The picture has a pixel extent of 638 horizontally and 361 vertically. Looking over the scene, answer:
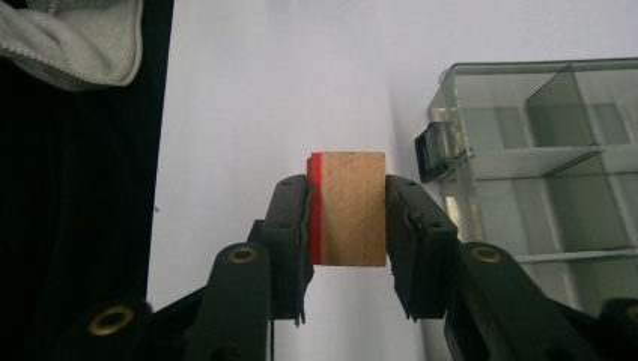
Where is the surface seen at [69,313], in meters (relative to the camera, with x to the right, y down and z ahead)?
(-0.160, 0.086, 0.209)

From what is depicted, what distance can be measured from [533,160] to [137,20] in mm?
352

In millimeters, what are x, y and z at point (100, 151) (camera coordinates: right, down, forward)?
(-177, -24, 263)

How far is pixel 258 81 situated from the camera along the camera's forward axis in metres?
0.21

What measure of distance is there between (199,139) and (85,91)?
0.16m

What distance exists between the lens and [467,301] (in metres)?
0.06

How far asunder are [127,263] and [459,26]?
0.29 m

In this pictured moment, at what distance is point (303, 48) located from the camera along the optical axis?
0.22 meters

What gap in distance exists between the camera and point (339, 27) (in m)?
0.22

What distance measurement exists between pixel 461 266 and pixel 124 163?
283 mm

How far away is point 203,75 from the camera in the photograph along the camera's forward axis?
0.21 m

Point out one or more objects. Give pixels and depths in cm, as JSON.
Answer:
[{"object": "wooden block", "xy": [349, 218], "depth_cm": 8.6}]

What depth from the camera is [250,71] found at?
0.692 ft

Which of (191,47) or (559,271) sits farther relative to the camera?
(191,47)

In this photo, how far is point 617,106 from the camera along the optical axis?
0.681 feet

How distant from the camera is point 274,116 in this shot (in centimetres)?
20.1

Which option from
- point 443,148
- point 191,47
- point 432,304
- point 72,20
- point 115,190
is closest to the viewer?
point 432,304

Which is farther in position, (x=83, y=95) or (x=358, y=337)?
(x=83, y=95)
